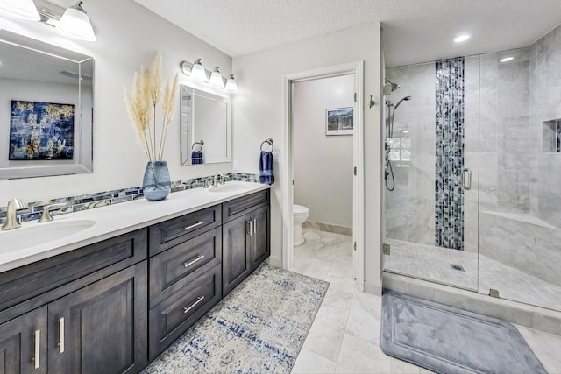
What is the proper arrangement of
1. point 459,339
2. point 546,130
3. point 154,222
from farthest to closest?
point 546,130 > point 459,339 > point 154,222

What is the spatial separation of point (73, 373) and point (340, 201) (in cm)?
315

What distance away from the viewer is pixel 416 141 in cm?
292

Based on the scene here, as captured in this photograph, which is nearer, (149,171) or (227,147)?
(149,171)

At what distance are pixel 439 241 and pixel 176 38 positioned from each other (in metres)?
3.62

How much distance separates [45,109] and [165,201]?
2.76ft

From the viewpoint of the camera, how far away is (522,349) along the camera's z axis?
148 centimetres

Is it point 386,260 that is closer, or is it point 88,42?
point 88,42

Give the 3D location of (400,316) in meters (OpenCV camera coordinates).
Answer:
(0.92, 1.00, 1.80)

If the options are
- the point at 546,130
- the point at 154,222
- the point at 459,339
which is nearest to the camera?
the point at 154,222

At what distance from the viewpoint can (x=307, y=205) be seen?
12.5ft

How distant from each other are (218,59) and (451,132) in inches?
111

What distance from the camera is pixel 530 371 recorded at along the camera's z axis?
1.33m

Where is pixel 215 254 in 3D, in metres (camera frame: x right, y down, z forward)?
(-0.50, 0.52, 1.80)

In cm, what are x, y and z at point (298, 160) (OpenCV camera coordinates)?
(29, -43, 379)

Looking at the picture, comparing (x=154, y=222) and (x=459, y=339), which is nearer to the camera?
(x=154, y=222)

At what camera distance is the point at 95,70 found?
1533 mm

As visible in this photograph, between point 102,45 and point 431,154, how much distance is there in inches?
133

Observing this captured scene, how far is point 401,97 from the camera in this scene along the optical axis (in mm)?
2924

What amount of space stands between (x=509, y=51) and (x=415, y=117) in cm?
103

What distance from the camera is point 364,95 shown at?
2047 millimetres

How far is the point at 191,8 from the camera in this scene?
180 cm

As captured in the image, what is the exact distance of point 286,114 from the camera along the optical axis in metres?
2.39
